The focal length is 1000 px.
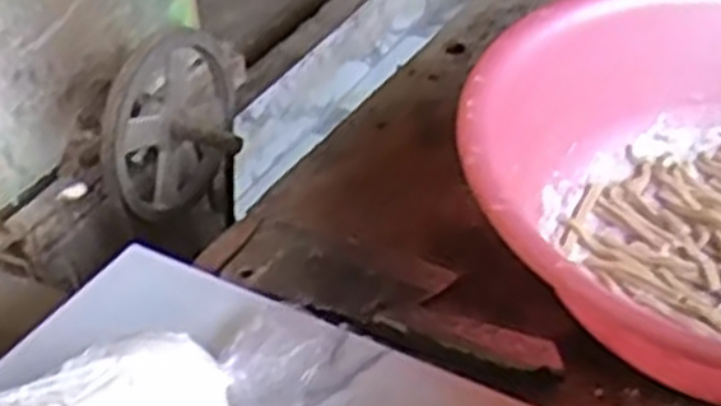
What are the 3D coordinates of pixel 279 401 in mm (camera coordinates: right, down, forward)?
(-46, 116, 582)

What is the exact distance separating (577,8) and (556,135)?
9.3cm

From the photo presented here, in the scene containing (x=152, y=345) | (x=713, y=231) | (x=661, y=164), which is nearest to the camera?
(x=152, y=345)

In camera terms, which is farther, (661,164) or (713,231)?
(661,164)

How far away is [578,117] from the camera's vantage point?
2.422ft

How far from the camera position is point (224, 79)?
1115 mm

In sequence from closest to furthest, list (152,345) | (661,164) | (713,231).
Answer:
(152,345) → (713,231) → (661,164)

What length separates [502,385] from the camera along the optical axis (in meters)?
0.593

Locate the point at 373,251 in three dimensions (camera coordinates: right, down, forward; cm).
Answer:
(1.1, 3.5, 71.6)

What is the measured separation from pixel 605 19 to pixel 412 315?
0.911ft

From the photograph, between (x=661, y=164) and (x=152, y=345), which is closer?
(x=152, y=345)

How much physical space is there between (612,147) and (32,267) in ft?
1.926

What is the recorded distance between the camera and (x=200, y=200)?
1250 mm

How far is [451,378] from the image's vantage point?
596 mm

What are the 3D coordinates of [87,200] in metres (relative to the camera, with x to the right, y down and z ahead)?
(-0.276, -0.001, 1.059)

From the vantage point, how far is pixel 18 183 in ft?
3.369

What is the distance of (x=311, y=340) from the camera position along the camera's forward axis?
0.603 metres

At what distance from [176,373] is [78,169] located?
1.864ft

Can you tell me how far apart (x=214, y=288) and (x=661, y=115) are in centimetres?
36.9

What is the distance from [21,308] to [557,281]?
0.634 metres

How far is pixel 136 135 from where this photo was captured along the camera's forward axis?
104.8 centimetres

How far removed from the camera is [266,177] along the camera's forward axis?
2.134 metres
